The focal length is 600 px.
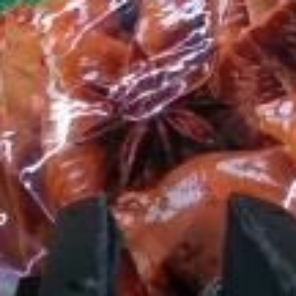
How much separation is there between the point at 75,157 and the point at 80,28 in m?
0.032

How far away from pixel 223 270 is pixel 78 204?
29 mm

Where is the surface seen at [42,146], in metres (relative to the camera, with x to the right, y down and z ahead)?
(-0.021, 0.000, 0.117)

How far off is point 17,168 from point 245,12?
5.9 cm

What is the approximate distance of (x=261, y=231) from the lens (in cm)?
8.3

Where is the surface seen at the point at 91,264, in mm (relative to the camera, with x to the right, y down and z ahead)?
(-7, 15, 73)

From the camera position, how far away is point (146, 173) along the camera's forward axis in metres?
0.113

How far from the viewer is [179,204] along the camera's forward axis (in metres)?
0.110

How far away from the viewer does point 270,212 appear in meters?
0.089

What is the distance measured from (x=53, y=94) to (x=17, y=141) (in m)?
0.012

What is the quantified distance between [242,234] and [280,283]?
0.014 meters

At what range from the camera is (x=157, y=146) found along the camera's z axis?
0.116 metres

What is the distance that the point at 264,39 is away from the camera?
0.129 metres

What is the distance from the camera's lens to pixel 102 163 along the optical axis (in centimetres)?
11.4

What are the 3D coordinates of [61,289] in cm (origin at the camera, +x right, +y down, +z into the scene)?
(-1.0, 1.7, 6.8)

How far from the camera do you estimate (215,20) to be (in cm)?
13.1

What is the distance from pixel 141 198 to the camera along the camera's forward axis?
0.362 feet
